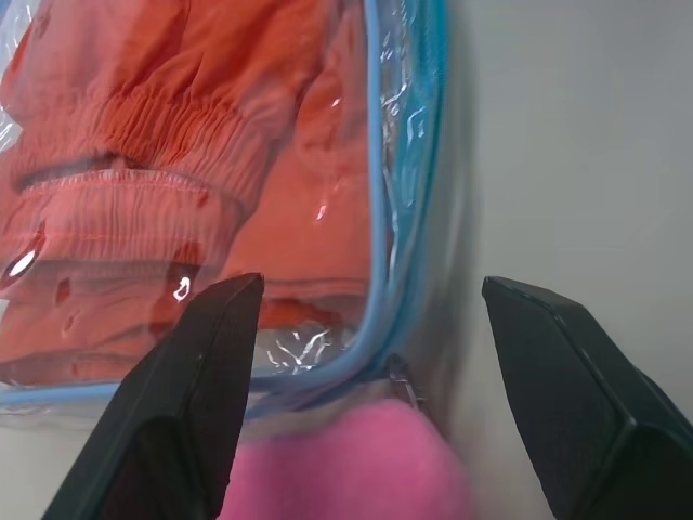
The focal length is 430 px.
less depth (the point at (292, 491) vs the point at (277, 157)) = the point at (292, 491)
foreground pick, the point at (234, 391) vs the point at (271, 104) = the point at (234, 391)
sensor-to-point at (105, 254) distance = 0.137 meters
measured depth of the point at (222, 66) = 0.143 meters
depth of the point at (37, 258) = 0.137 meters
